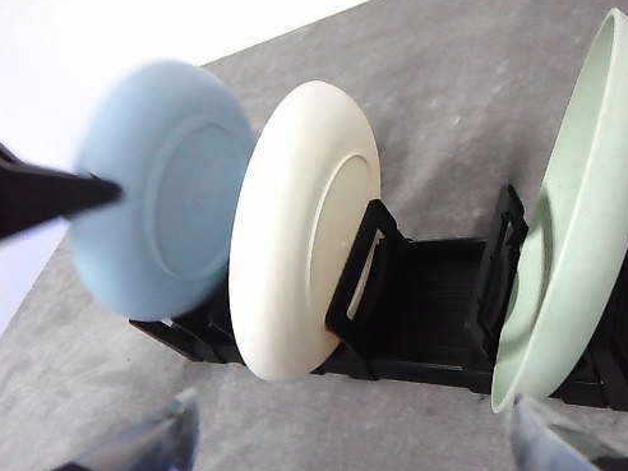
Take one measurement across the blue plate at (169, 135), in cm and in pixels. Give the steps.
Real size ≈ 17.3 cm
Opposite edges: (130, 316), (185, 64)
Size in the image = √((185 − 130)² + (316 − 64)²) = 258 px
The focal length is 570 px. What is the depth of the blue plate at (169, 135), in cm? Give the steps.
Depth = focal length × real size ÷ size in the image = 570 × 17.3 ÷ 258 = 38.2 cm
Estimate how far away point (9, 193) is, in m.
0.303
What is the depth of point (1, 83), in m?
1.179
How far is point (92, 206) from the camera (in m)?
0.336
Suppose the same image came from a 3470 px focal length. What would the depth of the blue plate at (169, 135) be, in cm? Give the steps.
Depth = focal length × real size ÷ size in the image = 3470 × 17.3 ÷ 258 = 232.7 cm
